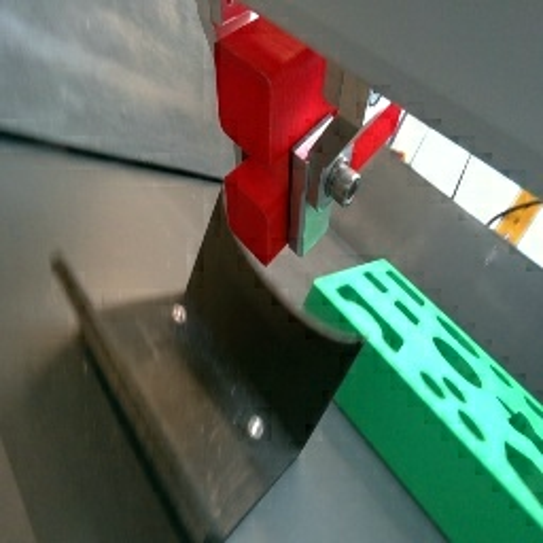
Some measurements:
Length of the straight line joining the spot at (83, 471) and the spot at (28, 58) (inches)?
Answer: 11.2
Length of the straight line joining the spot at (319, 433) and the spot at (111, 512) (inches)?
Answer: 5.5
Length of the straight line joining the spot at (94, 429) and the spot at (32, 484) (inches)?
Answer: 1.1
